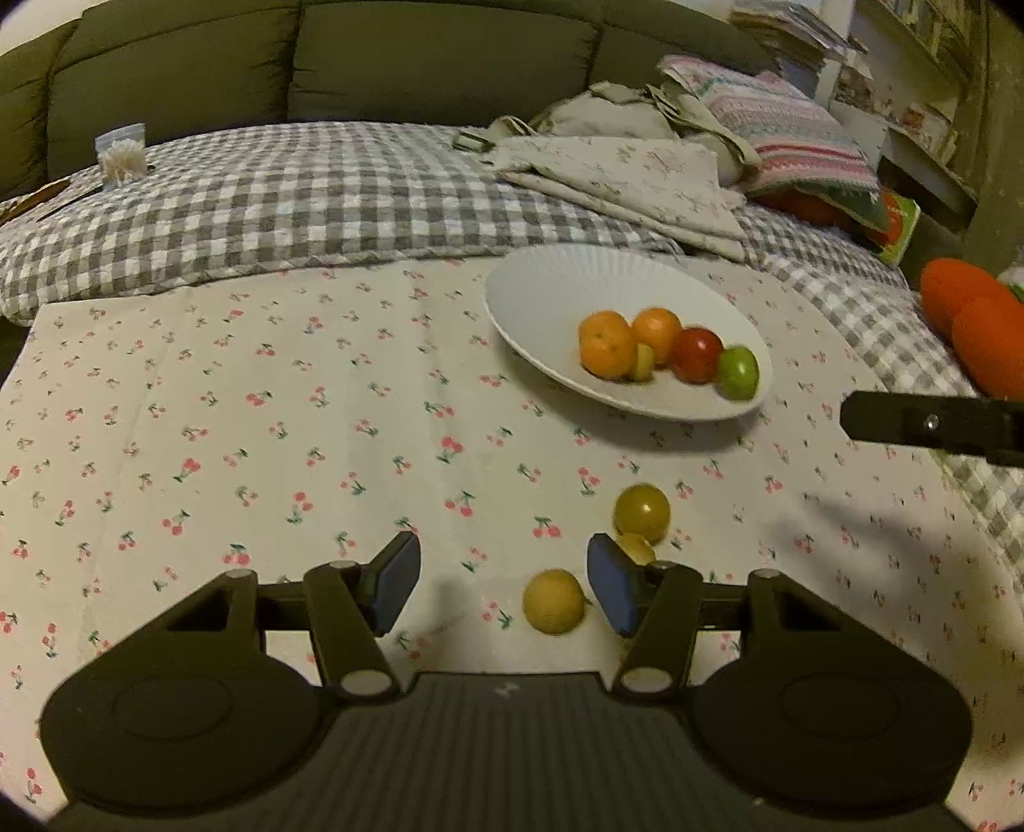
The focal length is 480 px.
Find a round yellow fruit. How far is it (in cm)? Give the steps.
Pixel: (552, 596)
Opposite edges: (522, 601), (584, 601)
Span in the image = 584 - 522 = 62 px
Physical span ≈ 2.6 cm
Distance = focal length · physical span / span in the image = 480 · 2.6 / 62 = 20.1 cm
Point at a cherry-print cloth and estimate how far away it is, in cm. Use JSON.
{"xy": [272, 423], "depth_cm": 25.8}
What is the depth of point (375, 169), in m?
0.43
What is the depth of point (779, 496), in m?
0.27
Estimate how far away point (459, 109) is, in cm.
73.6
